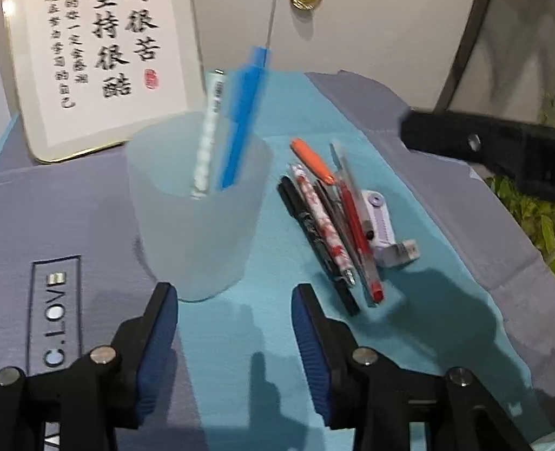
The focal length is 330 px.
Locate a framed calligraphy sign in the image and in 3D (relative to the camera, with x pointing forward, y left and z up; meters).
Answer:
(102, 39), at (0.244, 0.161, 0.175)

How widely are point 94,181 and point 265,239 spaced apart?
0.16 m

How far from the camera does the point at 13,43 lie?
0.19m

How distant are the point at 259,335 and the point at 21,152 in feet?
0.96

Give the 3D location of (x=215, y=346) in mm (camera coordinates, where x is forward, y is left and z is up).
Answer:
(188, 36, -73)

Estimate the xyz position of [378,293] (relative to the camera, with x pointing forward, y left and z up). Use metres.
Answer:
(0.224, -0.072, -0.048)

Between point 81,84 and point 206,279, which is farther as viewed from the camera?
point 81,84

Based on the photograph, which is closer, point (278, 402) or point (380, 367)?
point (380, 367)

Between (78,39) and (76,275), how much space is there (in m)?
0.21

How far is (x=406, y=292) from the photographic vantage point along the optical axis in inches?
9.57

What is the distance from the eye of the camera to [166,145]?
0.587 feet

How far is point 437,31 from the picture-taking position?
2.210 feet

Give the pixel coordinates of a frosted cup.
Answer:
[197,213]

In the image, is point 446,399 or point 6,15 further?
point 6,15

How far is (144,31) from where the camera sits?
0.27 m

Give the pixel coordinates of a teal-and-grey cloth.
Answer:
(427, 158)

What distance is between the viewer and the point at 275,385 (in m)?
0.18

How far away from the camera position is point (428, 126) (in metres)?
0.12

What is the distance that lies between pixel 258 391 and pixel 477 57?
3.263 ft

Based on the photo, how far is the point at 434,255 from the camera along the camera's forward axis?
0.28m
